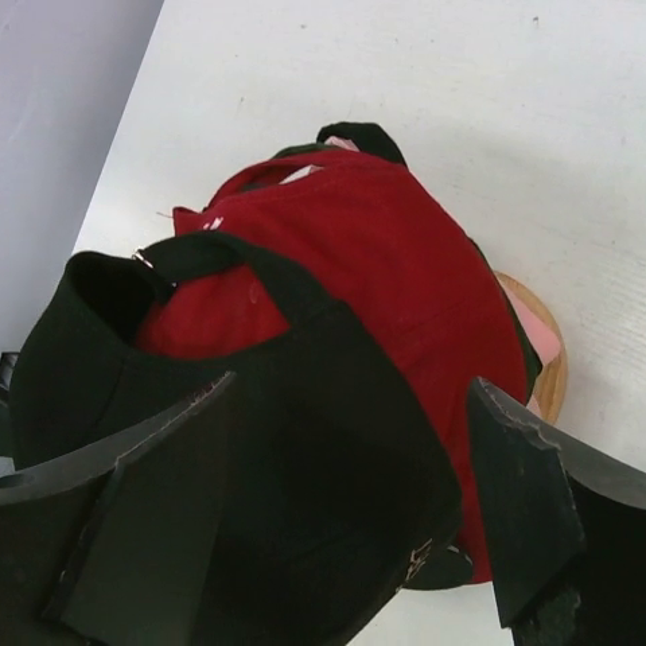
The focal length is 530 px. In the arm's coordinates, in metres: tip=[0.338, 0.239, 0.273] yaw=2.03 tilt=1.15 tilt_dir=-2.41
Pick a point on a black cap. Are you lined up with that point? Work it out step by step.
Black cap: at (310, 446)
Spot straight below the gripper: (407, 396)
Gap right in the picture ≈ -0.027 m
Gap up in the picture ≈ -0.017 m
Picture right, in the arm's axes = (cos(yaw), sin(yaw)) = (cos(2.03), sin(2.03)) = (-0.443, 0.896)
Picture up, in the arm's axes = (-sin(yaw), cos(yaw)) = (-0.896, -0.443)
Move = gap right × picture right + gap up × picture up = -0.027 × (-0.443, 0.896) + (-0.017) × (-0.896, -0.443) = (0.027, -0.017) m
Target = tip + move = (0.338, 0.239) + (0.027, -0.017) = (0.365, 0.222) m
Length of the move = √(0.027² + (-0.017)²) = 0.032 m
Lined up (within 0.02 m)? 0.032 ≥ 0.02, so no
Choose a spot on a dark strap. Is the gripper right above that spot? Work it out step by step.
Dark strap: at (376, 135)
Spot straight below the gripper: (407, 396)
Gap right in the picture ≈ -0.031 m
Gap up in the picture ≈ 0.122 m
Picture right, in the arm's axes = (cos(yaw), sin(yaw)) = (cos(2.03), sin(2.03)) = (-0.443, 0.896)
Picture up, in the arm's axes = (-sin(yaw), cos(yaw)) = (-0.896, -0.443)
Move = gap right × picture right + gap up × picture up = -0.031 × (-0.443, 0.896) + 0.122 × (-0.896, -0.443) = (-0.096, -0.082) m
Target = tip + move = (0.338, 0.239) + (-0.096, -0.082) = (0.242, 0.157) m
Length of the move = √((-0.096)² + (-0.082)²) = 0.126 m
Lined up (within 0.02 m)? 0.126 ≥ 0.02, so no
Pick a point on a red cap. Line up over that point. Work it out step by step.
Red cap: at (376, 242)
Spot straight below the gripper: (407, 396)
Gap right in the picture ≈ -0.009 m
Gap up in the picture ≈ 0.054 m
Picture right, in the arm's axes = (cos(yaw), sin(yaw)) = (cos(2.03), sin(2.03)) = (-0.443, 0.896)
Picture up, in the arm's axes = (-sin(yaw), cos(yaw)) = (-0.896, -0.443)
Move = gap right × picture right + gap up × picture up = -0.009 × (-0.443, 0.896) + 0.054 × (-0.896, -0.443) = (-0.044, -0.032) m
Target = tip + move = (0.338, 0.239) + (-0.044, -0.032) = (0.294, 0.207) m
Length of the move = √((-0.044)² + (-0.032)²) = 0.054 m
Lined up already (within 0.02 m)? 0.054 ≥ 0.02, so no
